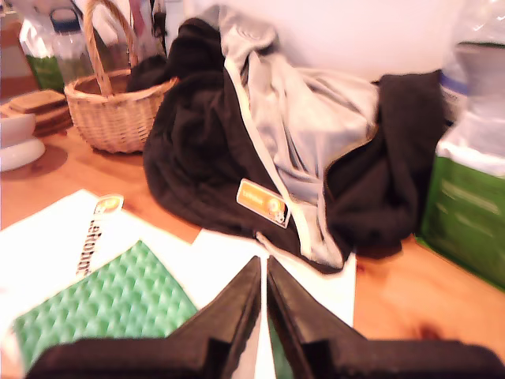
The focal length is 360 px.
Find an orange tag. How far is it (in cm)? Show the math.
Location: (258, 199)
Edge pixels: (258, 214), (270, 191)
Apparent span = √((270 − 258)² + (214 − 191)²) = 26 px
Physical span ≈ 3.8 cm
Distance = focal length × physical span / apparent span = 360 × 3.8 / 26 = 52.6 cm
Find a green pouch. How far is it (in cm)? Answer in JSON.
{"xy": [130, 299], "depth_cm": 34.1}
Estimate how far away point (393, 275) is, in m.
0.417
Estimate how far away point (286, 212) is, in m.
0.494
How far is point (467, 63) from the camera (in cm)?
36.9
